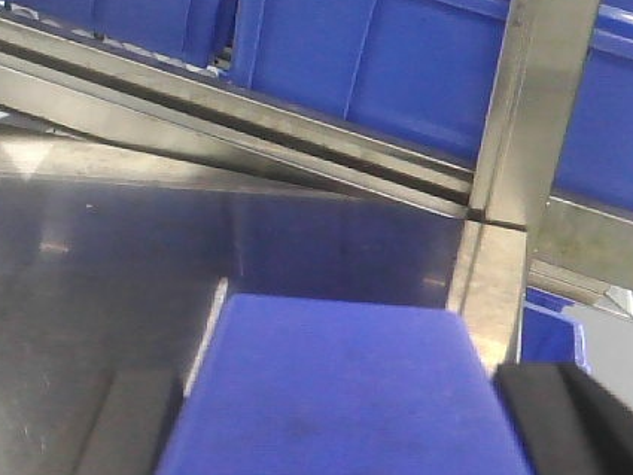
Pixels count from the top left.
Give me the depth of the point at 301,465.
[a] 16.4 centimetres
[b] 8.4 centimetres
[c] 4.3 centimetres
b
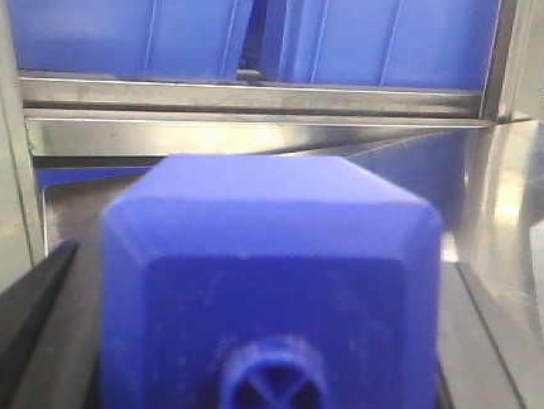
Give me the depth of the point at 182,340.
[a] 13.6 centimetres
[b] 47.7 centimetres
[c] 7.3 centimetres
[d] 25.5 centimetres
c
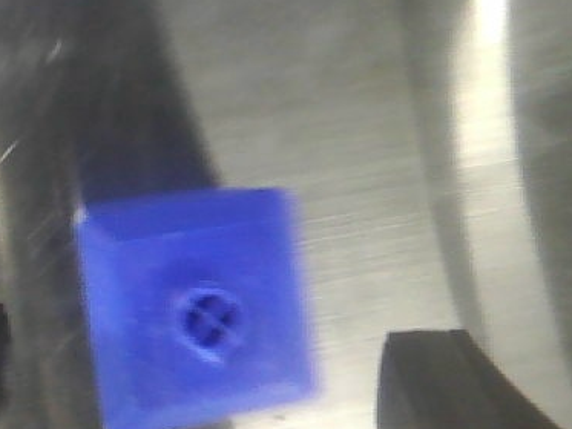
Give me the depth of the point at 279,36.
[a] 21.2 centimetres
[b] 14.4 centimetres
a
